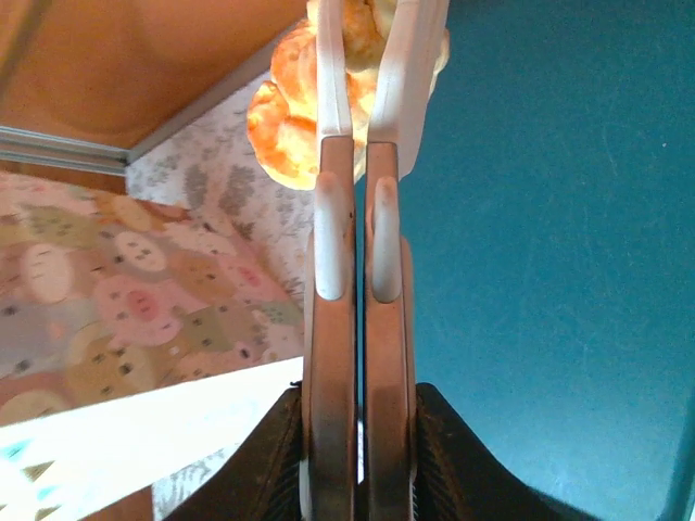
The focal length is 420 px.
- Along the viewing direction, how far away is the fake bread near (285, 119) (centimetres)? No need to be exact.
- 17 centimetres
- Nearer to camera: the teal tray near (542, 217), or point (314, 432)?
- Point (314, 432)
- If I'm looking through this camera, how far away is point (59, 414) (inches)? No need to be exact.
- 9 inches
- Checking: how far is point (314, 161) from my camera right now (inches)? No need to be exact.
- 7 inches
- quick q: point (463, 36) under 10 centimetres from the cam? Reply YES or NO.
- NO
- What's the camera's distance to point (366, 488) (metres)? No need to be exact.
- 0.08 metres
